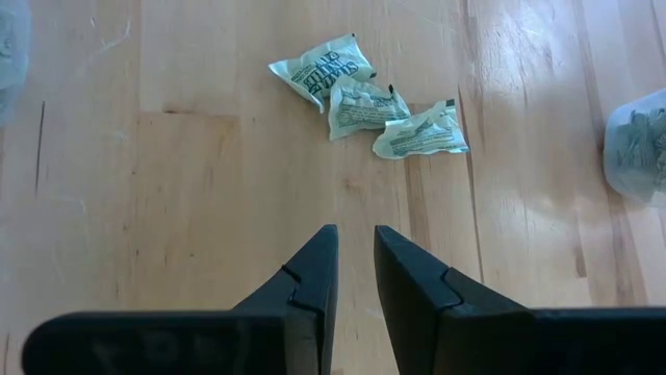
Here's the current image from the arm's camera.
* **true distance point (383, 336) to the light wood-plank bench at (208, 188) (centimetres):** 11.2
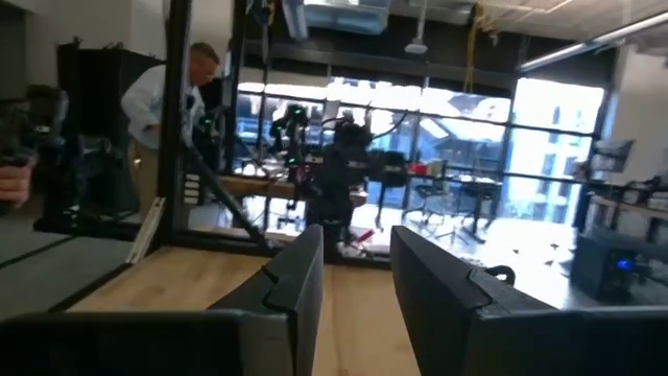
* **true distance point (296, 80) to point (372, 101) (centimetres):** 97.5
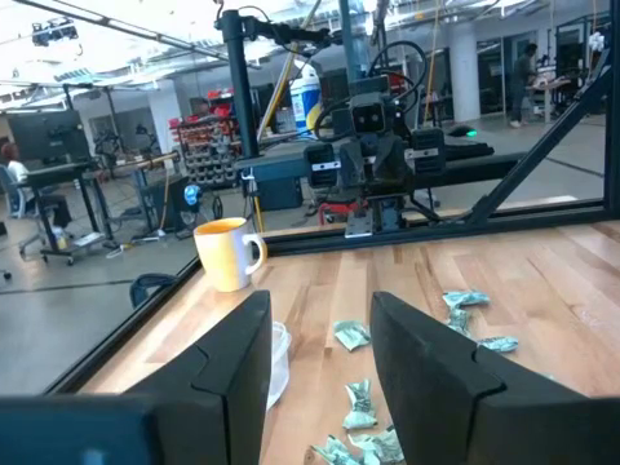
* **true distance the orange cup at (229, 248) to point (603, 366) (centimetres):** 38.2
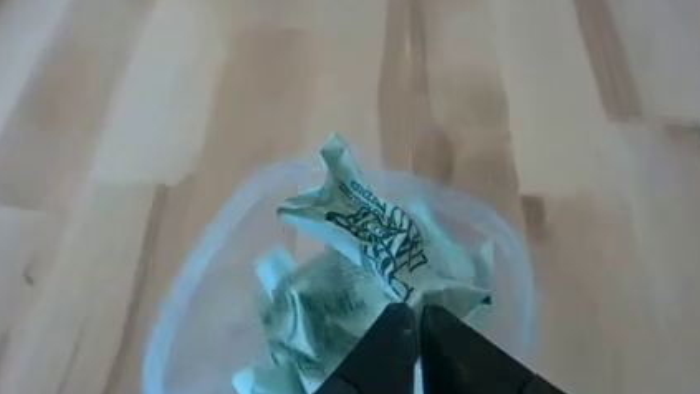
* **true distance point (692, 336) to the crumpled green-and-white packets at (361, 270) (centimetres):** 13.1
